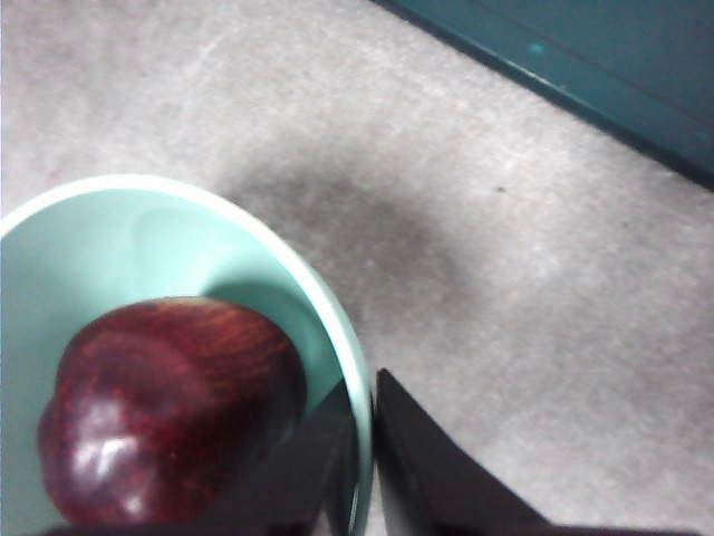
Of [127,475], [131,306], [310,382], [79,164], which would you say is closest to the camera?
[127,475]

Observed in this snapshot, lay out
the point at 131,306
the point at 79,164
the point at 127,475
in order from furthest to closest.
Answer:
the point at 79,164
the point at 131,306
the point at 127,475

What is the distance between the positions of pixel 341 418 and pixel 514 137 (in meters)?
0.095

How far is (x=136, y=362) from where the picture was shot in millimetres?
108

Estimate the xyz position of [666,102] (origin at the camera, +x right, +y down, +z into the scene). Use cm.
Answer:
(7.8, -4.3, 13.2)

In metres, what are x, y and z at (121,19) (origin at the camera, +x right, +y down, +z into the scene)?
(-0.088, -0.089, 0.182)

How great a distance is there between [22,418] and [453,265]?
4.98 inches

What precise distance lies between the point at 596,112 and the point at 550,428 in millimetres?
87

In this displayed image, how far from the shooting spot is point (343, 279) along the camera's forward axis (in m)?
0.158

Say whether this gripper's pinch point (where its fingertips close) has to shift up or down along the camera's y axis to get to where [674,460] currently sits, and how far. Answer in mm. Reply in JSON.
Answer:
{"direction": "down", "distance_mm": 21}

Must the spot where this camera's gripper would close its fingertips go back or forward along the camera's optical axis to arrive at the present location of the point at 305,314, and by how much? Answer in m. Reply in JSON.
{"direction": "forward", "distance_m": 0.020}

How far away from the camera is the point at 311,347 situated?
14.5 centimetres

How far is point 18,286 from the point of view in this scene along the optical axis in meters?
0.130

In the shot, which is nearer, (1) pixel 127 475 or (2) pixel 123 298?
(1) pixel 127 475

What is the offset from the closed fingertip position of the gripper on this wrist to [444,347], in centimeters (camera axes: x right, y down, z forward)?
(2.2, -0.6, 2.6)

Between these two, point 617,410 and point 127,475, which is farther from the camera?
point 617,410

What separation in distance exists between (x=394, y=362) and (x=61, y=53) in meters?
0.168

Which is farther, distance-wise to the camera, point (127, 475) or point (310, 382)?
point (310, 382)

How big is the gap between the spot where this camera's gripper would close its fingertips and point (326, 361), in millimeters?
23

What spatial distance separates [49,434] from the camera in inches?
4.11

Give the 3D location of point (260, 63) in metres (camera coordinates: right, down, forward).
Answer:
(-0.035, -0.067, 0.167)

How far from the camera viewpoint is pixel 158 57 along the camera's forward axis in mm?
177

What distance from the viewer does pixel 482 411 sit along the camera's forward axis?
0.477ft

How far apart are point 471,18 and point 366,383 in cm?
10.8

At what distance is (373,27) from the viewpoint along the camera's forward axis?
0.518 feet

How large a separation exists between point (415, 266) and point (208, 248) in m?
0.061

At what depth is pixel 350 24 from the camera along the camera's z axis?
16.0 centimetres
